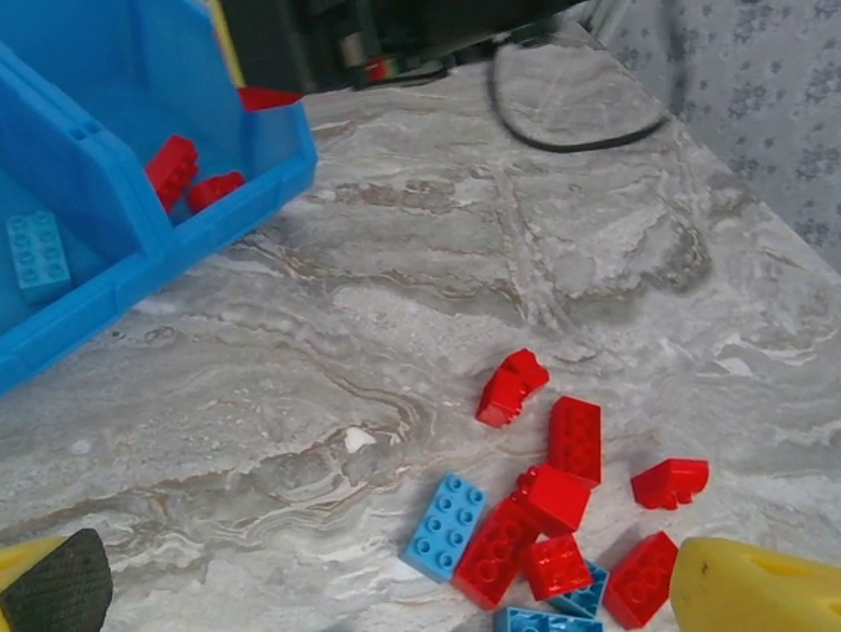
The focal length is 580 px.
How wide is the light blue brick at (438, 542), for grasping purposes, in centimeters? 3.1 cm
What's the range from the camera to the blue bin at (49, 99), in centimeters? 35.8 cm
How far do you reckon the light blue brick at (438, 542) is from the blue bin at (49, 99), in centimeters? 36.9 cm
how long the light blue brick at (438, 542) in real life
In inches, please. 2.6 in
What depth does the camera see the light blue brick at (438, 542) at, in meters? 0.365 m
